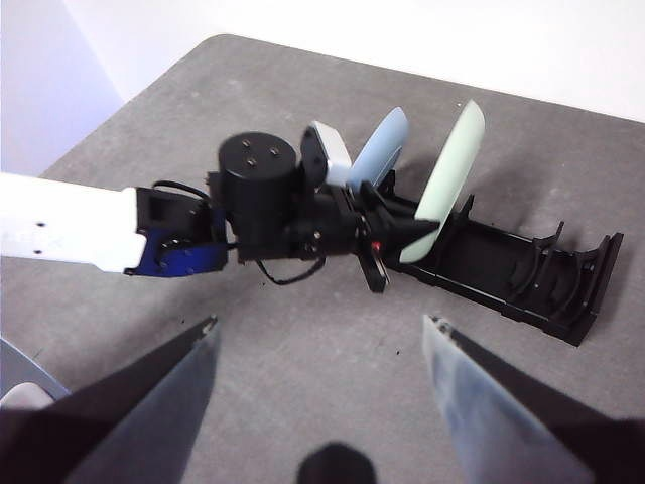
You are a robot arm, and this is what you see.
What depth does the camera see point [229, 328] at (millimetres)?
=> 619 millimetres
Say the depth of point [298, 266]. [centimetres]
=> 66.3 centimetres
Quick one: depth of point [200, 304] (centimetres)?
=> 64.9 centimetres
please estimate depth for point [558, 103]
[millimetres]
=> 785 millimetres
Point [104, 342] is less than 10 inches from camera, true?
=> no
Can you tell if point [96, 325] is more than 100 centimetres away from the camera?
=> no
